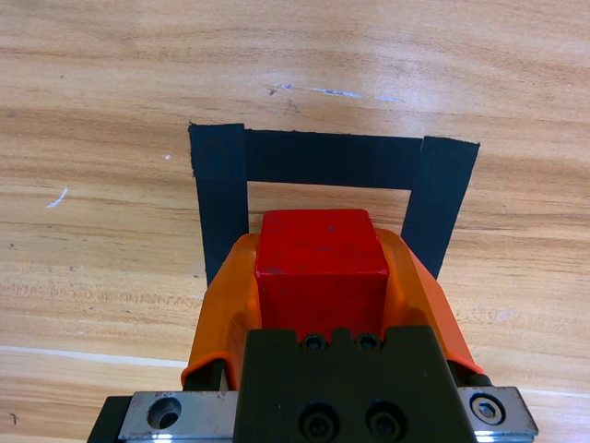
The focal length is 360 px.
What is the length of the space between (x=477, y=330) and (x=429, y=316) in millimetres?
100

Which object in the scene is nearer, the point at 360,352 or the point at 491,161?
the point at 360,352

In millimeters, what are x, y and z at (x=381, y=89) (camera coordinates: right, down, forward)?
(29, -44, 119)

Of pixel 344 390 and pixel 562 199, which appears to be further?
pixel 562 199

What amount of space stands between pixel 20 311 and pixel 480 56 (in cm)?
23.2

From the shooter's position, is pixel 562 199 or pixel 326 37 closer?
pixel 326 37

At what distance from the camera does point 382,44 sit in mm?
112

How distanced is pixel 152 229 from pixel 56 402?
0.16 metres

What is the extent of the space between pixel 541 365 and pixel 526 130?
127 mm

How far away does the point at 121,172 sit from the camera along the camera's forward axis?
14.0 cm

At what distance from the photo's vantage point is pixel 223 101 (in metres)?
0.12

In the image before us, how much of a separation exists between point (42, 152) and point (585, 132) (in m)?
0.20

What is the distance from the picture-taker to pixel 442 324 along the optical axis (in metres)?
0.09

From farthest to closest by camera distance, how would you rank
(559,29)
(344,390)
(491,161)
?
1. (491,161)
2. (559,29)
3. (344,390)

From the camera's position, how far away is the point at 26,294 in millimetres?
177

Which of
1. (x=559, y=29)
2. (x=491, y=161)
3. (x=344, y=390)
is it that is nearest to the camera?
(x=344, y=390)

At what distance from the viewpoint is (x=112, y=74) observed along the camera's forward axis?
12.2 centimetres

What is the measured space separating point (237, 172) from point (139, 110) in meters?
0.04

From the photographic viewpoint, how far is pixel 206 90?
122 millimetres

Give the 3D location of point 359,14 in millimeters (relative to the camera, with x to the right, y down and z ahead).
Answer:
(19, -63, 108)

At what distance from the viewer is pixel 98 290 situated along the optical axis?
6.81 inches

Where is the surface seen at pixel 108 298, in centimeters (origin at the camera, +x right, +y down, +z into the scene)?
(-9.0, 3.6, 17.5)

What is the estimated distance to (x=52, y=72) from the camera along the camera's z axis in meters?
0.12
